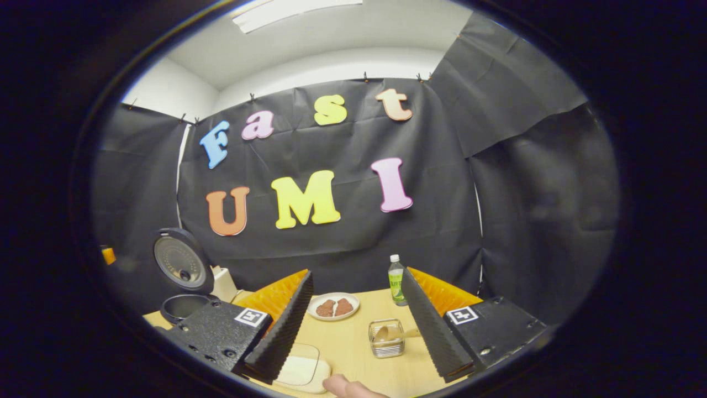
Input: Could you figure out which of the plate near <333, 306> and pixel <355, 94> is farther away? Reply in plain English.
Output: Pixel <355, 94> lies farther out.
Input: distance from camera to pixel <376, 169>? Reply in plain English.
Output: Looks like 0.882m.
Input: Which lies at the greater depth: pixel <238, 132> or pixel <239, 94>? Reply in plain English.
Output: The more distant is pixel <239, 94>.
